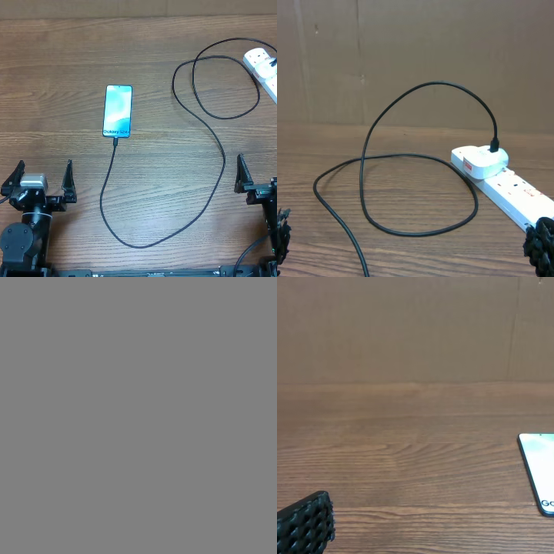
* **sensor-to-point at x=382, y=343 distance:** 23 inches
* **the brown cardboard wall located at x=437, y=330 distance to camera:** 22 inches
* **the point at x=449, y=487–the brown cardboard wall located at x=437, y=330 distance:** 15 inches
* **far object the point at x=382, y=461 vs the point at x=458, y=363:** the point at x=458, y=363
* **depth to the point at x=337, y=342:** 24 inches
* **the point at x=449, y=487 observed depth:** 13 inches
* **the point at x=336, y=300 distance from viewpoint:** 22 inches
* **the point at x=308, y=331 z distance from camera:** 24 inches
